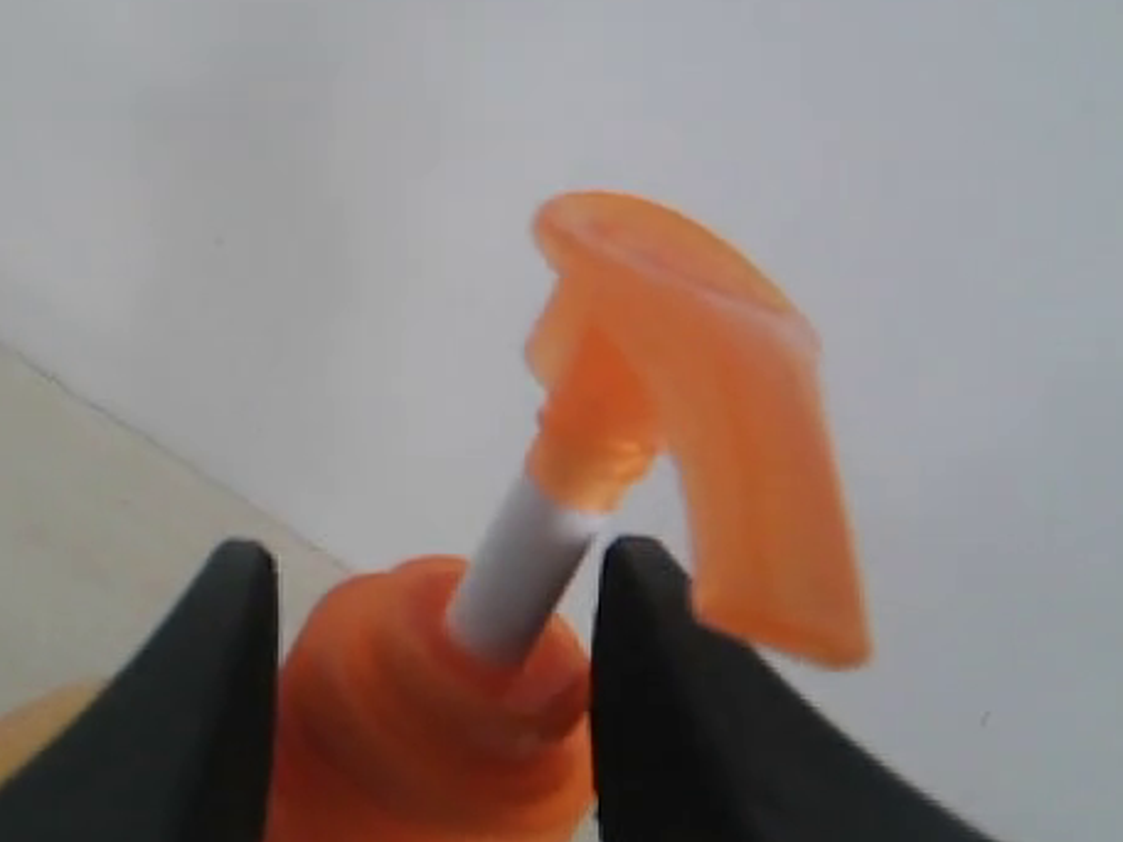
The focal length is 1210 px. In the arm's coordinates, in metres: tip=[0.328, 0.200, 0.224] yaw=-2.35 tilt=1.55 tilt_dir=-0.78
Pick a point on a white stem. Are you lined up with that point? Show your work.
White stem: pixel (523, 567)
Where the gripper would land, going straight down: (435, 630)
Gap right in the picture ≈ 0.005 m
Gap up in the picture ≈ -0.001 m
Picture right, in the arm's axes = (cos(yaw), sin(yaw)) = (cos(-2.35), sin(-2.35)) = (-0.703, -0.711)
Picture up, in the arm's axes = (-sin(yaw), cos(yaw)) = (0.711, -0.703)
Move = gap right × picture right + gap up × picture up = 0.005 × (-0.703, -0.711) + (-0.001) × (0.711, -0.703) = (-0.004, -0.003) m
Target = tip + move = (0.328, 0.200) + (-0.004, -0.003) = (0.324, 0.197) m
Length of the move = √((-0.004)² + (-0.003)²) = 0.005 m
Lined up (within 0.02 m)? 0.005 < 0.02, so yes
